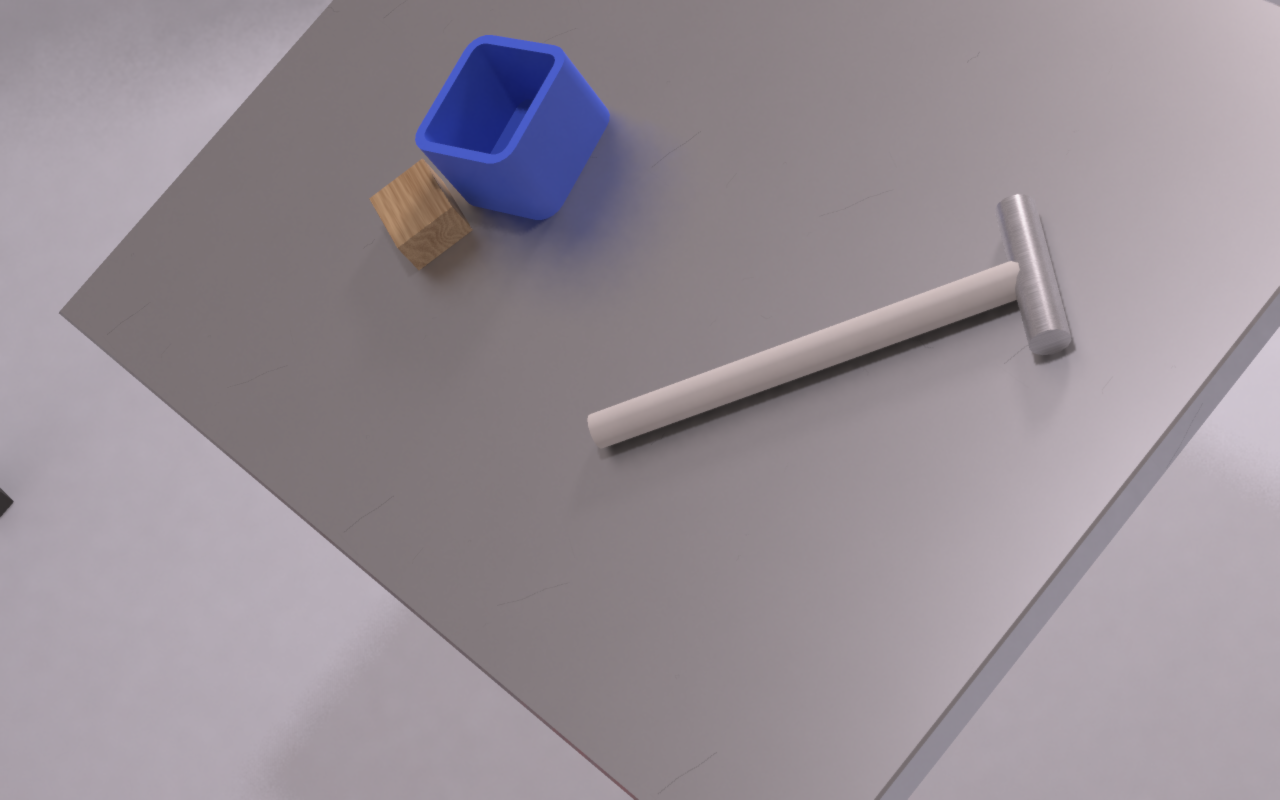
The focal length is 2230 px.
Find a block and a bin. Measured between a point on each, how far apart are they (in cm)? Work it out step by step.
Block: at (420, 214), depth ≈ 166.9 cm
Bin: at (493, 117), depth ≈ 170.5 cm
Difference in the image plane ≈ 9.3 cm
Depth difference = 170.5 - 166.9 = 3.6 cm
Distance = sqrt(difference in the image plane^2 + depth difference^2) = sqrt(9.3^2 + 3.6^2) = 10.0 cm
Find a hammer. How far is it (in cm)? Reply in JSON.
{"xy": [869, 332], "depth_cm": 144.1}
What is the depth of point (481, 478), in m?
1.557
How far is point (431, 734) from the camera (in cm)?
246.2
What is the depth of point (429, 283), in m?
1.675
